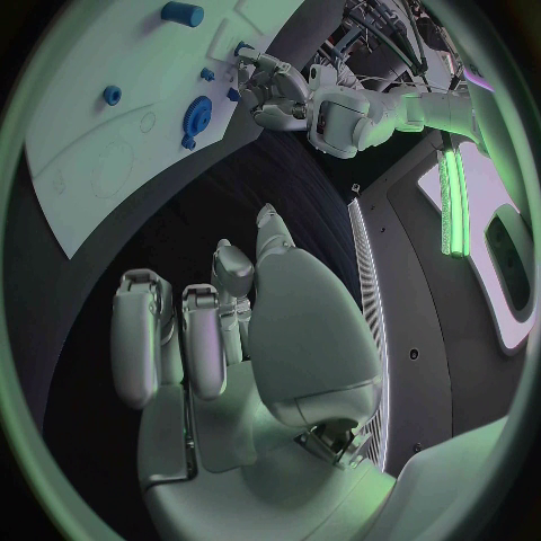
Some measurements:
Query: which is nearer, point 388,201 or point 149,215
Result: Point 149,215
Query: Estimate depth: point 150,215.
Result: 26 cm
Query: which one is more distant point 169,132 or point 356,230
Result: Point 356,230
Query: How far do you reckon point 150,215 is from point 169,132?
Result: 16 cm
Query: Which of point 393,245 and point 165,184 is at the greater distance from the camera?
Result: Point 393,245
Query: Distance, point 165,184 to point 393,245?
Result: 204 cm
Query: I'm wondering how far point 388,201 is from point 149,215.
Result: 264 cm
